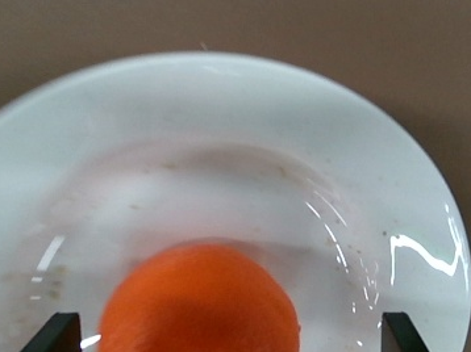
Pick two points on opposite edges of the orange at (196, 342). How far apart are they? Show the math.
Actual size ≈ 7.1 cm
Opposite edges: (100, 342), (299, 342)
Apparent size = 299 − 100 = 199 px
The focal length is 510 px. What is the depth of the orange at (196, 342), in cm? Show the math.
Depth = focal length × actual size ÷ apparent size = 510 × 7.1 ÷ 199 = 18.2 cm
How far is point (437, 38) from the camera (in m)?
0.217
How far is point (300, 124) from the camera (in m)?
0.193
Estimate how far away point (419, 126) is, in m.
0.227
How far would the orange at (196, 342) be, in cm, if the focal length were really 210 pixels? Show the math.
Depth = focal length × actual size ÷ apparent size = 210 × 7.1 ÷ 199 = 7.5 cm
